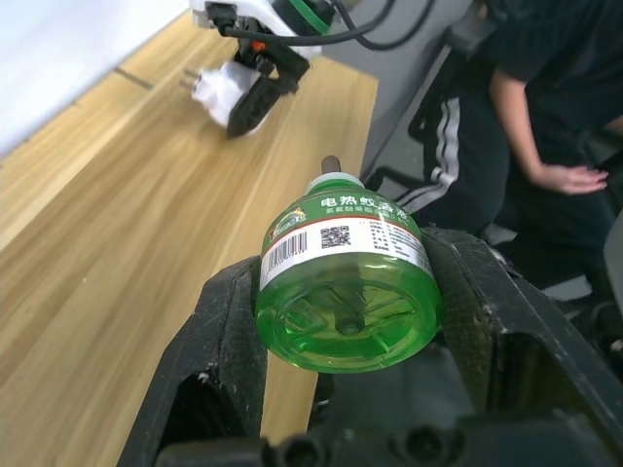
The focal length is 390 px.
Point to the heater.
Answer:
(215, 89)

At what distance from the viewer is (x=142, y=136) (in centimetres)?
32.2

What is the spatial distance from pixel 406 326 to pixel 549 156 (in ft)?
3.42

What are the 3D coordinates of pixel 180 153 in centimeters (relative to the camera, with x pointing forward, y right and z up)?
(32.4, -11.5, 6.9)

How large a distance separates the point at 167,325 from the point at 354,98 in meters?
0.35

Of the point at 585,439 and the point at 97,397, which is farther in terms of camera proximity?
the point at 97,397

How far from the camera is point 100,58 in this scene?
1.216ft

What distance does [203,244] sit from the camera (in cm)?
28.1

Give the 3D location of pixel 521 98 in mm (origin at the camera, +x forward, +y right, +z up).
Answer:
(852, 461, 304)

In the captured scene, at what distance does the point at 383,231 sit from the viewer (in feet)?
0.28

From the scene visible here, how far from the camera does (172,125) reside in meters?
0.34

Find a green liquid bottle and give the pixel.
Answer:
(341,283)

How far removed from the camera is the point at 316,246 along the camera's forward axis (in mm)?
82

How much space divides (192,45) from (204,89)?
5.70 inches

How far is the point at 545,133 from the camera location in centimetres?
91.4

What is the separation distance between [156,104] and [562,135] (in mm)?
936

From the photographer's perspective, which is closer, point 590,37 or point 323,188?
point 323,188

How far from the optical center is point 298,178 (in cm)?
35.4

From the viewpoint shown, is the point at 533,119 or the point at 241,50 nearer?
the point at 241,50
